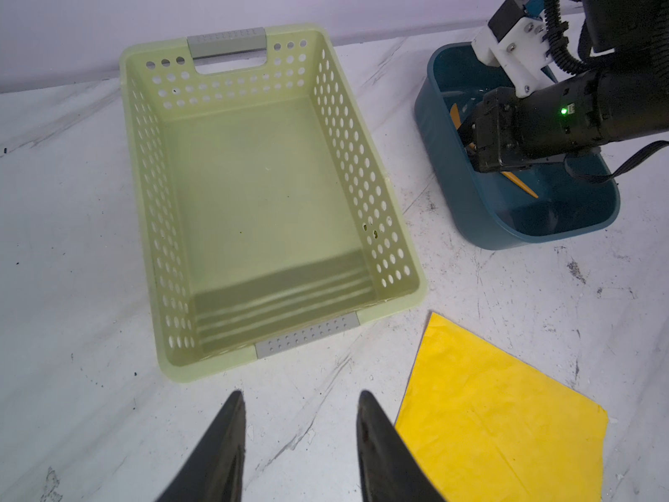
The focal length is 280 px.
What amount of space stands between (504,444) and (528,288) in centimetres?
15.9

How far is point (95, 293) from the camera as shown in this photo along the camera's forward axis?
0.838 feet

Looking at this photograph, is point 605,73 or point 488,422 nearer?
point 605,73

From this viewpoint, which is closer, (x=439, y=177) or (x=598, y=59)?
(x=598, y=59)

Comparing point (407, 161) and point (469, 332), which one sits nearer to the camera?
point (469, 332)

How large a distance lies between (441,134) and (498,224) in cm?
11.6

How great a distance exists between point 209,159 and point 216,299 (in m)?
0.155

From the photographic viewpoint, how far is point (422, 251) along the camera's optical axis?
34.1 cm

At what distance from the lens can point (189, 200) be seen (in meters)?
0.298

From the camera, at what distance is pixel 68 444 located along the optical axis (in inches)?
8.63

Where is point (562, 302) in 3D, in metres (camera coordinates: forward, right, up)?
(0.357, 0.260, -0.055)

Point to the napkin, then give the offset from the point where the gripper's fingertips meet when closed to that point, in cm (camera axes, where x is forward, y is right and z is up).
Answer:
[509,418], offset (20.8, 18.2, -10.5)

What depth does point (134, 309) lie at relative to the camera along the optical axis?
0.849 ft

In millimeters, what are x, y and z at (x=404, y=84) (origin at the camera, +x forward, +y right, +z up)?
(413, 97, 222)

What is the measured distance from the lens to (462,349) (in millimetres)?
313

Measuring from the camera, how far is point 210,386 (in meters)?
0.255

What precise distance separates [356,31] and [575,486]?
22.92 inches

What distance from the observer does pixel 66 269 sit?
255mm
